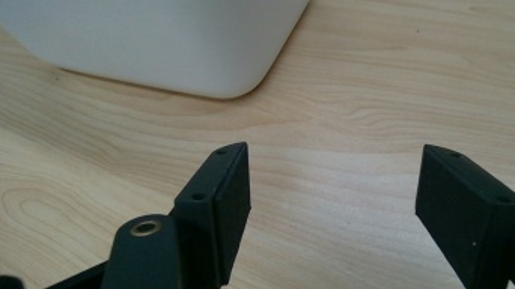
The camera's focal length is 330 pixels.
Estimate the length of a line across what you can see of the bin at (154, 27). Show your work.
Real size: about 22.8 cm
Edges: (14, 37), (288, 37)
Size in the image = 288 - 14 = 274 px
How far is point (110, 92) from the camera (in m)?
0.29
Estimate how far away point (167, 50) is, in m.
0.21
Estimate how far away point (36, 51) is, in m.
0.28
